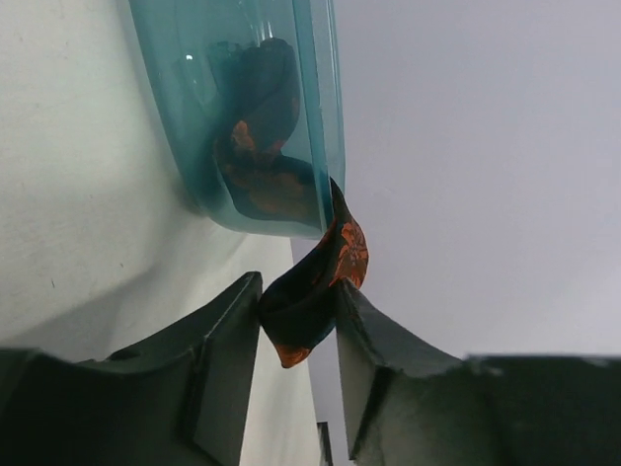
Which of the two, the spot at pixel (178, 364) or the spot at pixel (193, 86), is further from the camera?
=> Between the spot at pixel (178, 364) and the spot at pixel (193, 86), the one lying at greater depth is the spot at pixel (193, 86).
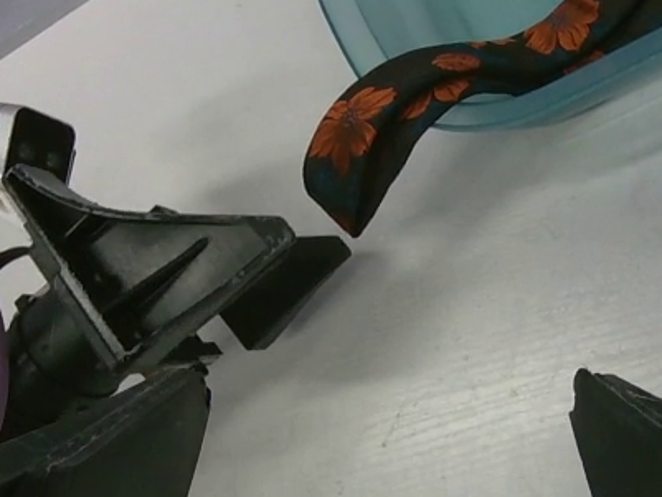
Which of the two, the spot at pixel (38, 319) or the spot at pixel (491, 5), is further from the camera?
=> Between the spot at pixel (38, 319) and the spot at pixel (491, 5), the one lying at greater depth is the spot at pixel (491, 5).
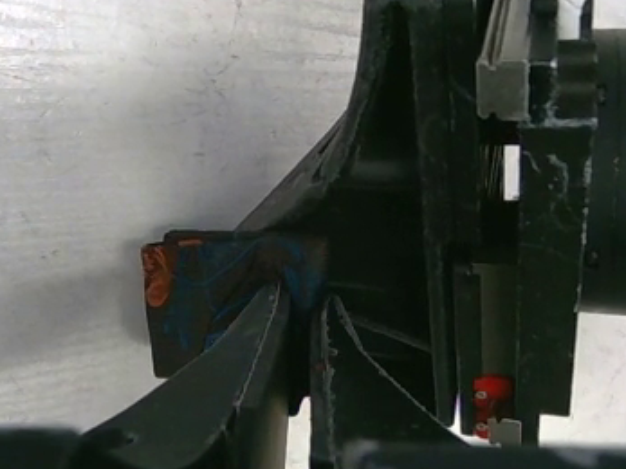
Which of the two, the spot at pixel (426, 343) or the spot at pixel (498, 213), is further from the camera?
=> Between the spot at pixel (426, 343) and the spot at pixel (498, 213), the one lying at greater depth is the spot at pixel (426, 343).
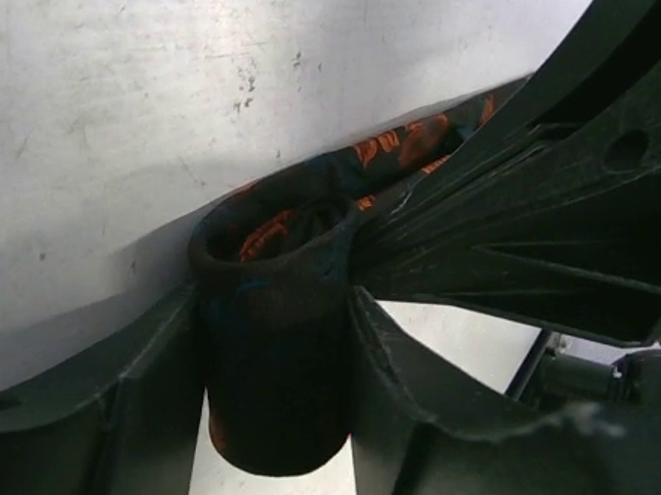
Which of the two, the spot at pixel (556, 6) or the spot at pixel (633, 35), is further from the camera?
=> Between the spot at pixel (556, 6) and the spot at pixel (633, 35), the one lying at greater depth is the spot at pixel (556, 6).
